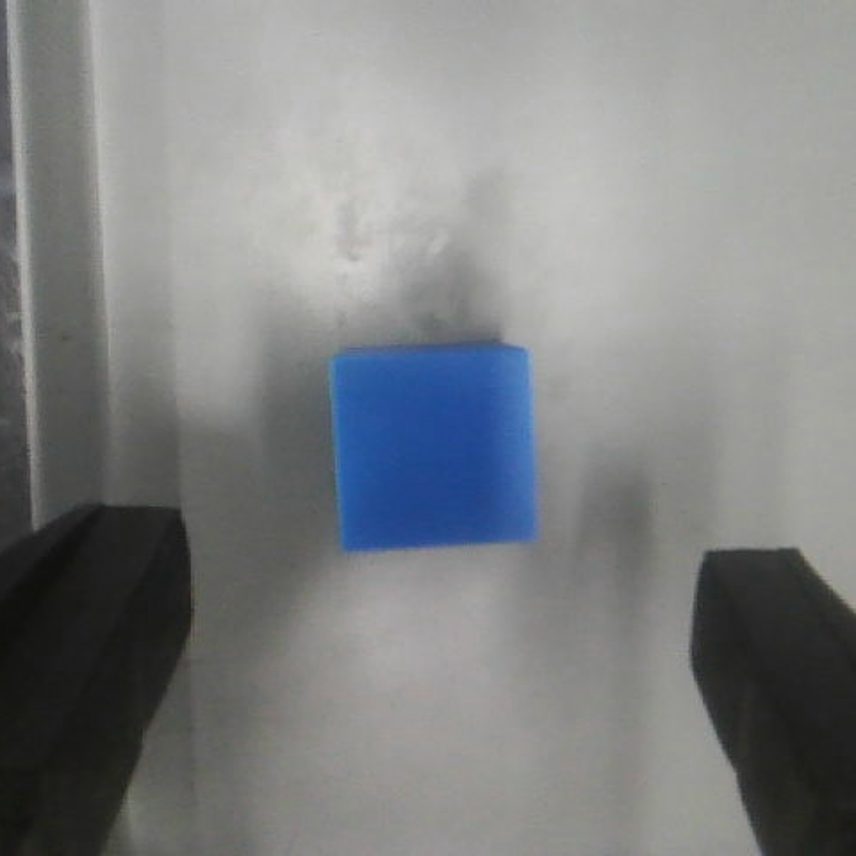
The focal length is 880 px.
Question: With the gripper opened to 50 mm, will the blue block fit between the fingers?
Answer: yes

